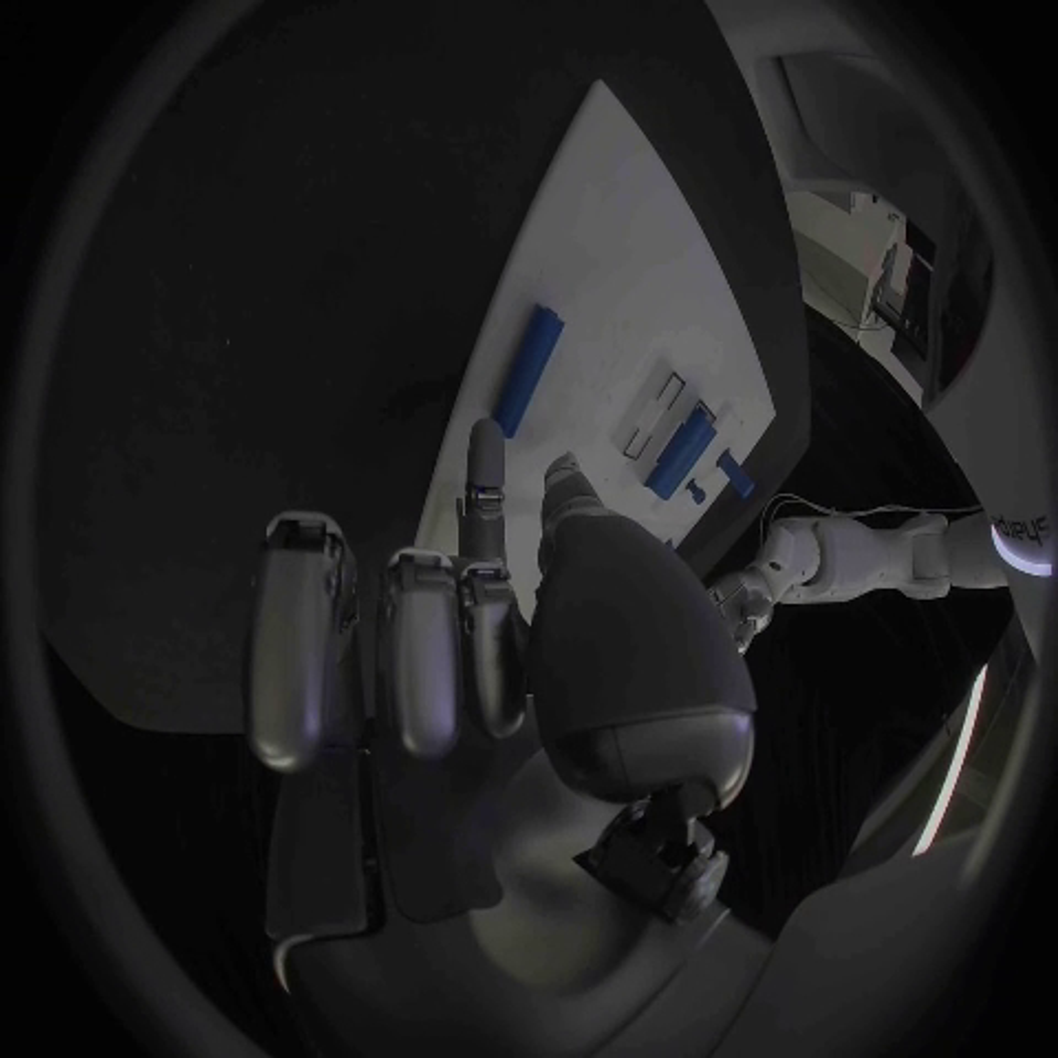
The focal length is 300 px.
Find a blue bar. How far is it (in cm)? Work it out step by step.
Location: (693, 439)
Edge pixels: (655, 491), (707, 417)
Size in the image = sqrt((707 - 655)^2 + (491 - 417)^2) = 90 px
Real size ≈ 6.0 cm
Depth = focal length * real size / size in the image = 300 * 6.0 / 90 = 20.0 cm
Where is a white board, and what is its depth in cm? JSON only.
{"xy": [611, 243], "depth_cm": 11.2}
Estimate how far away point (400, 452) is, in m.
0.140
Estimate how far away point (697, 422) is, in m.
0.185
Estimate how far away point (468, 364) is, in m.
0.126
